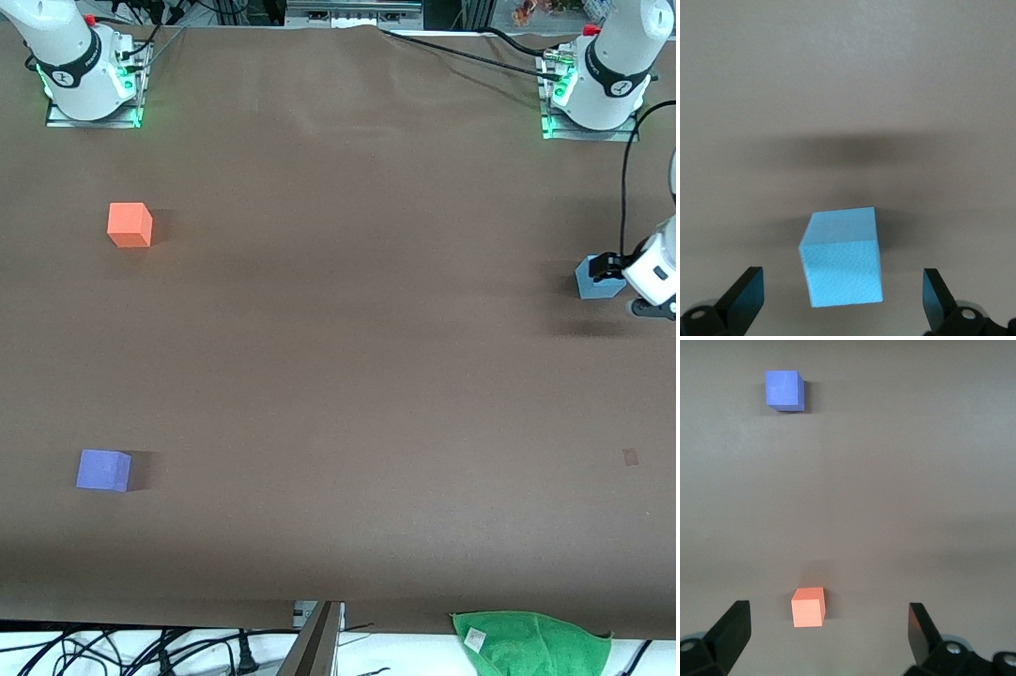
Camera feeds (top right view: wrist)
**sideways move needed to align with the blue block at (843, 266) (m)?**
0.003 left

**how far ahead along the gripper direction is the blue block at (843, 266)
Report lengths in m. Just the number.**
0.034

